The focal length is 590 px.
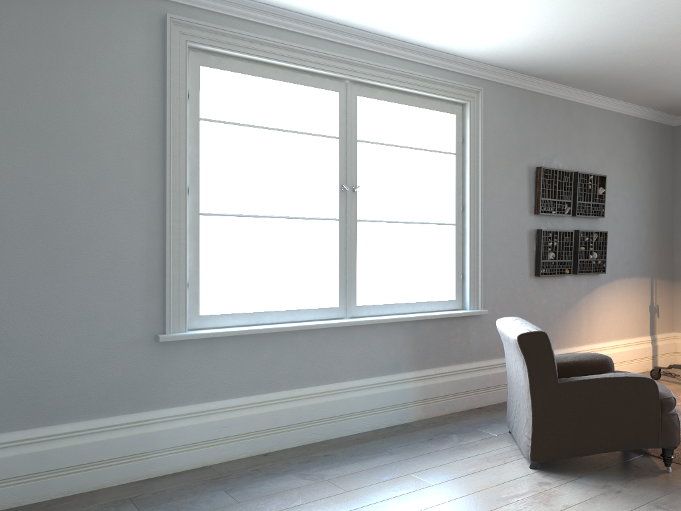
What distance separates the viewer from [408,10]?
12.0 feet

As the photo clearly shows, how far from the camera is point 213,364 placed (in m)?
3.47

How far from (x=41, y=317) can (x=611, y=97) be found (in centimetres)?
528

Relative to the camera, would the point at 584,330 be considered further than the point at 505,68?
Yes

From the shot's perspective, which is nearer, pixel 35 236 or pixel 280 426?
pixel 35 236

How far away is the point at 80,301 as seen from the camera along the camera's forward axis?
10.0 feet

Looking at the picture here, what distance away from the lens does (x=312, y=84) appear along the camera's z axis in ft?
12.8

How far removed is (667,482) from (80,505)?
120 inches

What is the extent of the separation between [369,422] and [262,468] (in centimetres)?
97

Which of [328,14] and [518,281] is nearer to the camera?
[328,14]

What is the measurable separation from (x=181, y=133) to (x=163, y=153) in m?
0.16

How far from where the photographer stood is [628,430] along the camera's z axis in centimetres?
326

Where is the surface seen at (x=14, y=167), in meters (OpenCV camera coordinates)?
(-1.59, -0.41, 2.88)

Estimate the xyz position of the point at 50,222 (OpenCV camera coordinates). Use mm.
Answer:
(-1464, -147, 2974)

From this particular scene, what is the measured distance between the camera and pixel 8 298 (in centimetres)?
287

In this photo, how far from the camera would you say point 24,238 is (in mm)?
2909

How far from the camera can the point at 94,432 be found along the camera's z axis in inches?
121

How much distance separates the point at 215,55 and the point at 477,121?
221 centimetres

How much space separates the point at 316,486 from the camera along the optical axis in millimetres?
3111

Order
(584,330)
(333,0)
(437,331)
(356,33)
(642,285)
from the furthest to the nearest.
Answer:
1. (642,285)
2. (584,330)
3. (437,331)
4. (356,33)
5. (333,0)

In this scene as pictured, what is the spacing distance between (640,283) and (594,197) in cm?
127

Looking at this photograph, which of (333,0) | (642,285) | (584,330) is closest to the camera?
(333,0)

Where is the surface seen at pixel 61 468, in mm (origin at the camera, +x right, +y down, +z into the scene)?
(-1405, 1093, 2970)
